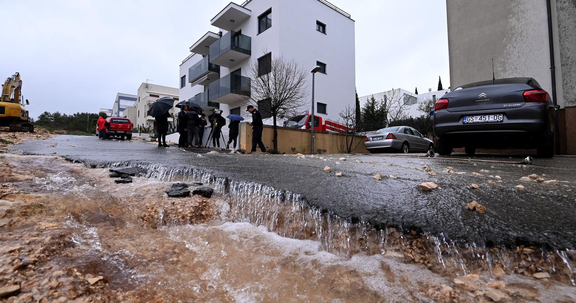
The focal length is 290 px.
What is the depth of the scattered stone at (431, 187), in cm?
283.0
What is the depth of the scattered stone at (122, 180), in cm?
353.1
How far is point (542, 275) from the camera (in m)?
1.436
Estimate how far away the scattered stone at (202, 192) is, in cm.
307.0
